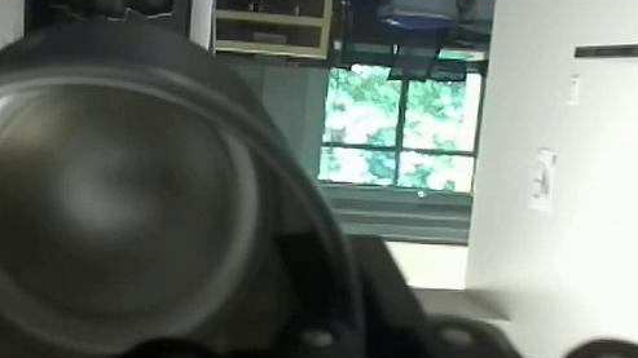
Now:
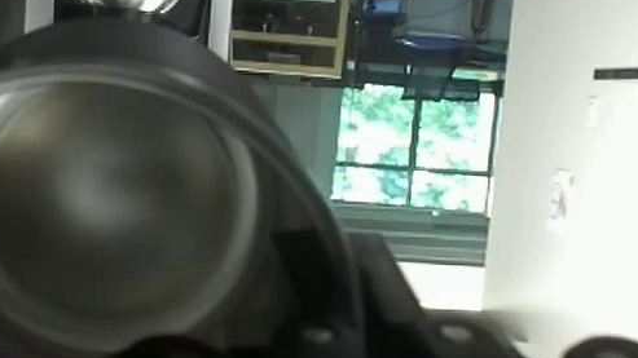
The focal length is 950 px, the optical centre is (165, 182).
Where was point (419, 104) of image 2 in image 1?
[406, 84]
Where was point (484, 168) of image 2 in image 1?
[470, 148]
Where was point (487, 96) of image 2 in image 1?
[473, 76]
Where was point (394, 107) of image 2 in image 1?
[381, 88]
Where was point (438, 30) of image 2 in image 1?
[424, 10]
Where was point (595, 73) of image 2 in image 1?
[577, 51]
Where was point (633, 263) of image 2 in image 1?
[613, 241]
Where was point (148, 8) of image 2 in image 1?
out of view
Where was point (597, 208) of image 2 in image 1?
[578, 187]
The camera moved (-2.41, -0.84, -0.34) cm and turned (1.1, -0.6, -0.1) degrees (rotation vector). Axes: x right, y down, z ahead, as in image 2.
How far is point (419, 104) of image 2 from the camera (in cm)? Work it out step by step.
Same point in image 1: (406, 84)
Lens distortion: small
With the camera's turn undone = (406, 84) rotated by (-1.1, 0.6, 0.1) degrees = (416, 103)
Disparity in x = 416 - 419 = -3 px, too small to triangulate
Depth: about 504.1 cm
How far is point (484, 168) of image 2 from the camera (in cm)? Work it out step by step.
Same point in image 1: (470, 148)
Lens distortion: small
With the camera's turn undone = (470, 148) rotated by (-1.1, 0.6, 0.1) degrees = (481, 167)
Disparity in x = 481 - 484 = -3 px, too small to triangulate
Depth: about 500.5 cm
